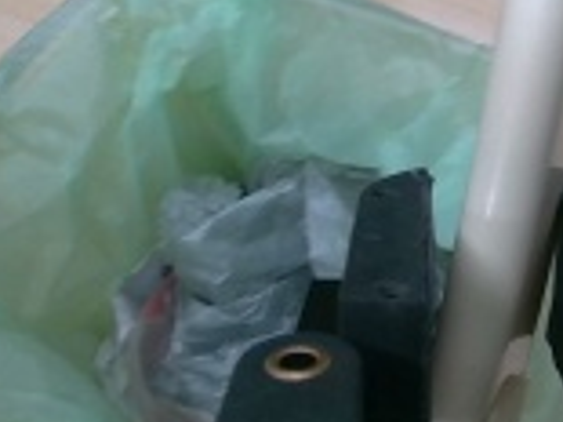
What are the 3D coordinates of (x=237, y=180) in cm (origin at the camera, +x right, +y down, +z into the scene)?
(-1.3, -1.0, 25.7)

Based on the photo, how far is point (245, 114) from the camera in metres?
0.24

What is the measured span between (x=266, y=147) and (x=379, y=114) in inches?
1.87

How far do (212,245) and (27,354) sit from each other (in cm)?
5.6

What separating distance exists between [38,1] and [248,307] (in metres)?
0.32

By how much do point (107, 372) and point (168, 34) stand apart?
0.344ft

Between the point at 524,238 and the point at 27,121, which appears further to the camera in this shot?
the point at 27,121

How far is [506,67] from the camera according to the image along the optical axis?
0.288 feet

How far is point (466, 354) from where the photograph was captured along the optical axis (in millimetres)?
88

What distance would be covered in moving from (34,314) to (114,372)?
31 millimetres

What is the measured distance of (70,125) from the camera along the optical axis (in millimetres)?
238

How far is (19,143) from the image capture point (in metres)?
0.24

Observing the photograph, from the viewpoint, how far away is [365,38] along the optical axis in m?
0.21

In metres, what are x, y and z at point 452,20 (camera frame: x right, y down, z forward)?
(0.087, -0.097, 0.391)

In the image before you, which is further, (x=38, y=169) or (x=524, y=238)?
(x=38, y=169)

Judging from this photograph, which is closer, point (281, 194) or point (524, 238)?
point (524, 238)

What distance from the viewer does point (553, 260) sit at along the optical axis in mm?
92

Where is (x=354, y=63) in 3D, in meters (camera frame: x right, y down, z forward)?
(0.020, -0.040, 0.214)

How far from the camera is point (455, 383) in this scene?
0.290 ft

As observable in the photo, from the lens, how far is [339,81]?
220mm
